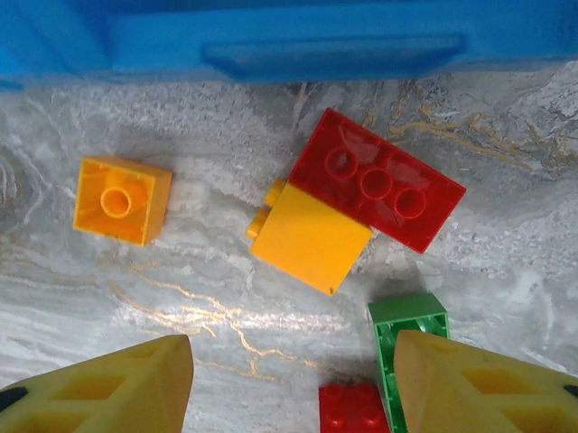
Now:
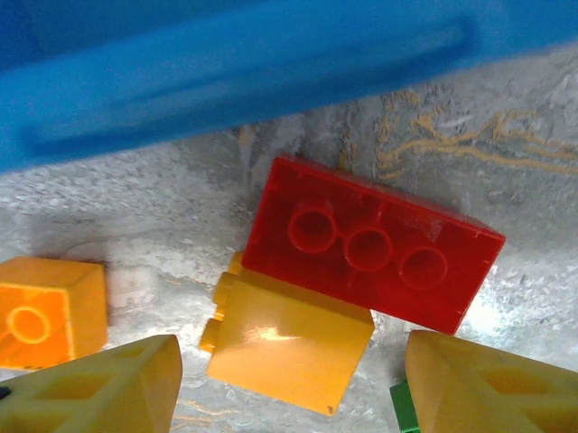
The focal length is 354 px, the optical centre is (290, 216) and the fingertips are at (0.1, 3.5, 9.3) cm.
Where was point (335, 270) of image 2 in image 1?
[350, 196]
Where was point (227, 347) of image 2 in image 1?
[268, 233]
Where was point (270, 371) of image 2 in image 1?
[294, 255]
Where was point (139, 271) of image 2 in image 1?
[196, 185]
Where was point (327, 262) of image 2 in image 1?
[346, 188]
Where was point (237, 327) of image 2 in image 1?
[280, 219]
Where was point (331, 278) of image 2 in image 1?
[347, 200]
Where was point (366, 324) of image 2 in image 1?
[367, 231]
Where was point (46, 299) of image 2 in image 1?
[135, 184]
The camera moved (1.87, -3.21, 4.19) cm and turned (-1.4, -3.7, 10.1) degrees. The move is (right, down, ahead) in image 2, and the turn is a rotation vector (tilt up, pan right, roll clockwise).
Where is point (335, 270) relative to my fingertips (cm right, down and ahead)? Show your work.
Same point in image 1: (350, 196)
Lens distortion: small
Corrected for the turn = (350, 196) rotated by (1.4, 3.7, -10.1) degrees = (369, 175)
Parallax in y = 175 − 270 = -95 px
Pixels from centre = 175 − 216 = -41 px
Depth = (focal length × move down − pixels from centre × move ahead) / parallax = (354 × (-3.21) − (-41) × 4.19) / (-95) = (-1136.34 − (-171.79)) / (-95) = -964.55 / (-95) = 10.2 cm
Right of the camera = (x − centre x) × depth / focal length = (335 − 290) × 10.2 / 354 = 1.3 cm
Down from the camera = (y − centre y) × depth / focal length = (270 − 216) × 10.2 / 354 = 1.6 cm
Offset = (right, down, depth) − fingertips = (1.3, 1.6, 10.2) − (0.1, 3.5, 9.3) = (1.2, -1.9, 0.9) cm
Between the fingers? no
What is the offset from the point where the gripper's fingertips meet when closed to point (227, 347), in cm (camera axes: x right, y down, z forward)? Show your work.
Same point in image 1: (268, 233)
Lens distortion: small
Corrected for the turn = (268, 233) rotated by (1.4, 3.7, -10.1) degrees = (293, 226)
Parallax in y = 226 − 347 = -121 px
Pixels from centre = 226 − 216 = 10 px
Depth = (focal length × move down − pixels from centre × move ahead) / parallax = (354 × (-3.21) − 10 × 4.19) / (-121) = (-1136.34 − 41.9) / (-121) = -1178.24 / (-121) = 9.7 cm
Right of the camera = (x − centre x) × depth / focal length = (227 − 290) × 9.7 / 354 = -1.7 cm
Down from the camera = (y − centre y) × depth / focal length = (347 − 216) × 9.7 / 354 = 3.6 cm
Offset = (right, down, depth) − fingertips = (-1.7, 3.6, 9.7) − (0.1, 3.5, 9.3) = (-1.8, 0.1, 0.4) cm
Between the fingers? yes
